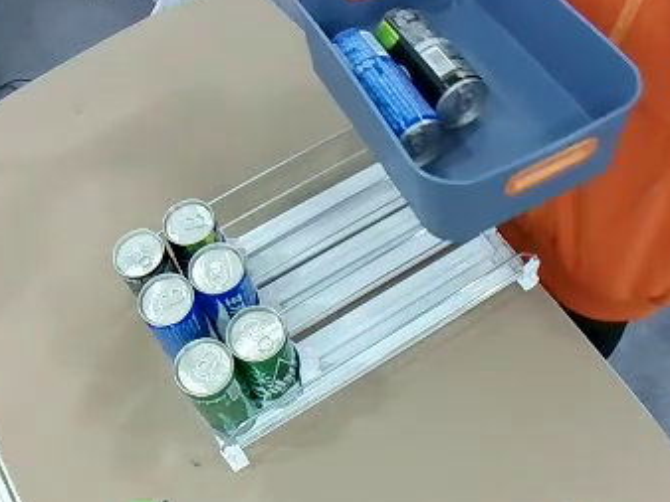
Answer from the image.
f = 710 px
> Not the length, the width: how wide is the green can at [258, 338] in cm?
About 5.1 centimeters.
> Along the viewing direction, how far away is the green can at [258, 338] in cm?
About 59.6 centimeters.
